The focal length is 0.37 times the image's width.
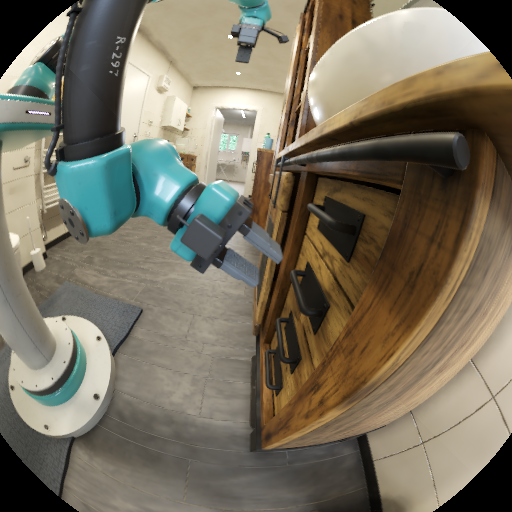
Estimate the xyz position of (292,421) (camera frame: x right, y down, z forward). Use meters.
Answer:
(0.045, 0.206, 0.166)

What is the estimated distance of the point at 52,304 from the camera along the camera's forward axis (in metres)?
0.53

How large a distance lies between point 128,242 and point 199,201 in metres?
1.49

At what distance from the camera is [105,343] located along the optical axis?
481 millimetres

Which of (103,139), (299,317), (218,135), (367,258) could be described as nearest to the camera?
(103,139)

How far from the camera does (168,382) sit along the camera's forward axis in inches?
18.85

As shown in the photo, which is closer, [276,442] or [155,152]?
[155,152]

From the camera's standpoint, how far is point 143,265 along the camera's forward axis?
105.8cm

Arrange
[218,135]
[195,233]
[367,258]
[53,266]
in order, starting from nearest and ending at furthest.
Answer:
[367,258] < [195,233] < [53,266] < [218,135]

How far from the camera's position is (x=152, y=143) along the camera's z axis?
0.539 ft

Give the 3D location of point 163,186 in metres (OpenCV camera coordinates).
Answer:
(-0.094, -0.071, 0.166)

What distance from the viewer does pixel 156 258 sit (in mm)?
1163

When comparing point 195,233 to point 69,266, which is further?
point 69,266

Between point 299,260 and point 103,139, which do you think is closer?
point 103,139

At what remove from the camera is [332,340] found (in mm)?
177

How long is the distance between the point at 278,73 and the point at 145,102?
7.286ft

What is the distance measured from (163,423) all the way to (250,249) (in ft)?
4.36

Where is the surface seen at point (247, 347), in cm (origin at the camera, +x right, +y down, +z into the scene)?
(-3.4, 36.5, 68.7)

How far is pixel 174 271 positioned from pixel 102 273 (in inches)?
19.16

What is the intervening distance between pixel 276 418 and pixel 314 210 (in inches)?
12.68

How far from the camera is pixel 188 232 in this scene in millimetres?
171

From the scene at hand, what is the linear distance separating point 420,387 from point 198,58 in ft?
12.58

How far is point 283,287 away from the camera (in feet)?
1.30
